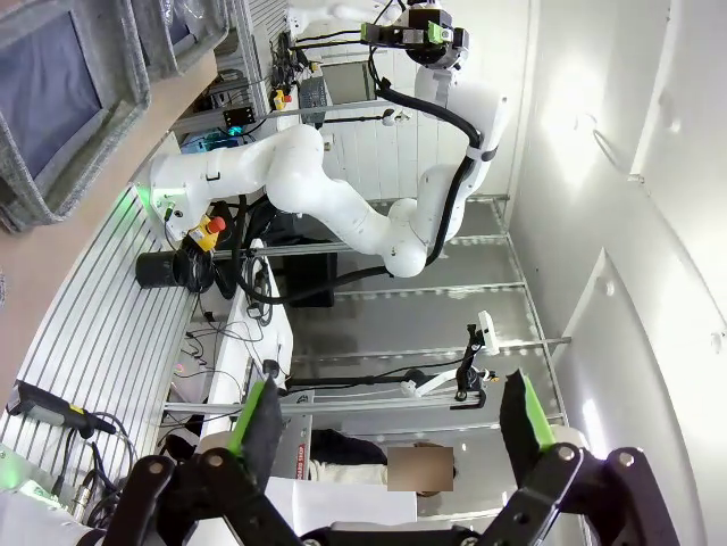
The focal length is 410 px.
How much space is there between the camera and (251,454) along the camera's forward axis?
0.353 ft

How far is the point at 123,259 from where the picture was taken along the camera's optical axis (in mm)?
743

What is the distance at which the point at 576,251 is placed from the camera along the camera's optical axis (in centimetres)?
263.6

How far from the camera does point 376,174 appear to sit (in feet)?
12.565

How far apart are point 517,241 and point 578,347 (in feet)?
4.613

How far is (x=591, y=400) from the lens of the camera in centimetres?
244.8

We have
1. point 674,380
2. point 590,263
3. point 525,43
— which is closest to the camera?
point 674,380

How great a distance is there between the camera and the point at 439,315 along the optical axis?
3346 millimetres

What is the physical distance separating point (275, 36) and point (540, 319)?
2.901 m

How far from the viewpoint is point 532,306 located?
3276 millimetres

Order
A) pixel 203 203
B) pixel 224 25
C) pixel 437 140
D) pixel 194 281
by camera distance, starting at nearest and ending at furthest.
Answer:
1. pixel 224 25
2. pixel 203 203
3. pixel 194 281
4. pixel 437 140

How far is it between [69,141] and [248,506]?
523 mm

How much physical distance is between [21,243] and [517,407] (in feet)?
1.602

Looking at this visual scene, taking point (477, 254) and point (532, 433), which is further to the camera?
point (477, 254)

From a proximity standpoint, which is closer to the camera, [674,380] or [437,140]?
[674,380]

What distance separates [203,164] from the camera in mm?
840

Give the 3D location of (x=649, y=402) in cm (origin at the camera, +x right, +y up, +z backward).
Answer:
(152.9, -67.2, -180.9)

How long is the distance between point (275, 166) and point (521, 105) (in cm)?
313.6

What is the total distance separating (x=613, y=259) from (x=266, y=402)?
250.7 cm

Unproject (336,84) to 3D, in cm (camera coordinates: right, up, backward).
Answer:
(-20.0, 123.6, -243.7)

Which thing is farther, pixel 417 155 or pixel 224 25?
pixel 417 155

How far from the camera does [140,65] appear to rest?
453 mm

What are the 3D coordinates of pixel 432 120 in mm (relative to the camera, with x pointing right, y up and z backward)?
(558, 1377, -3387)
